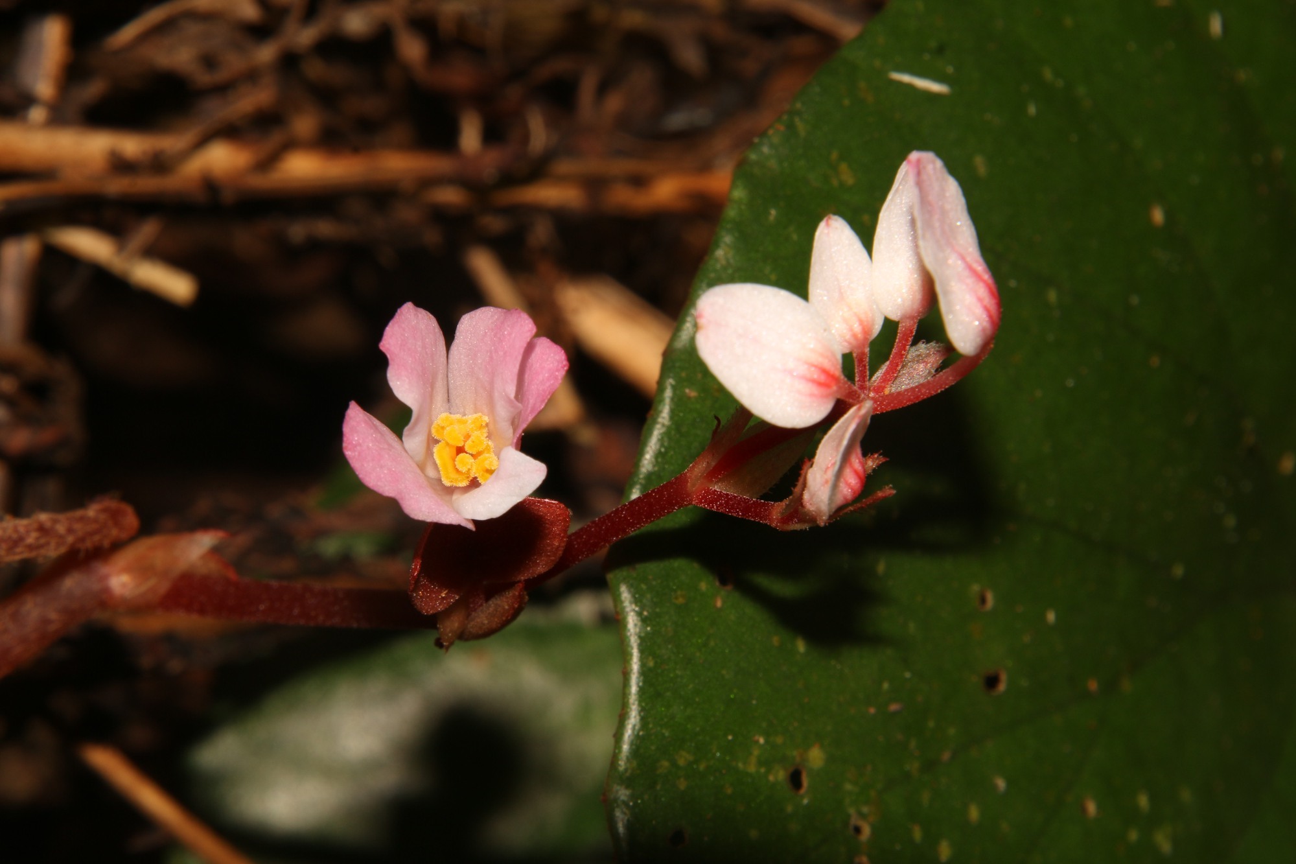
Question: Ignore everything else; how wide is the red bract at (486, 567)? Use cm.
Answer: I'd say 0.8 centimetres.

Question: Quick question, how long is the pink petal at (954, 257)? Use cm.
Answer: It's about 1.3 centimetres long.

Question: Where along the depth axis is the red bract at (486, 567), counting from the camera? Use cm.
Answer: I'd say 10.0 centimetres.

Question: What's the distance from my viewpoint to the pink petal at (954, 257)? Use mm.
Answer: Looks like 88 millimetres.

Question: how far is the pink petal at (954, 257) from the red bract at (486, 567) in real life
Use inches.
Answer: Estimated: 1.5 inches.

